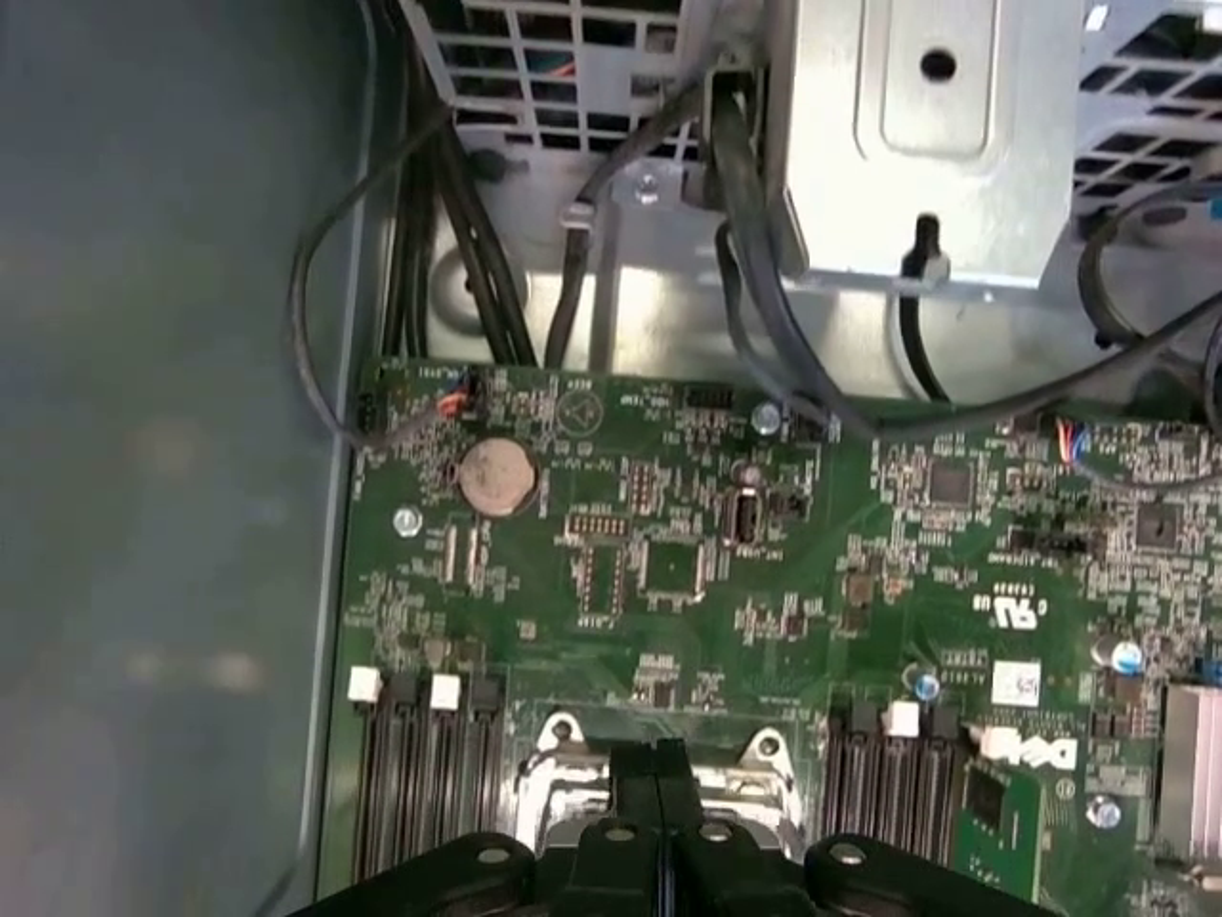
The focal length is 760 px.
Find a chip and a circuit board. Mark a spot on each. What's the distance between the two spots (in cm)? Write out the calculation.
Chip: pixel (948, 476), depth ~ 20.6 cm
Circuit board: pixel (957, 621), depth ~ 20.5 cm
Gap across the image ~ 4.0 cm
Depth gap = 20.6 - 20.5 = 0.1 cm
Distance = sqrt(gap across the image**2 + depth gap**2) = sqrt(4.0**2 + 0.1**2) = 4.0 cm
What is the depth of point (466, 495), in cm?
19.9
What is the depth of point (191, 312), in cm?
12.3
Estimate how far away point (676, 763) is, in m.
0.143
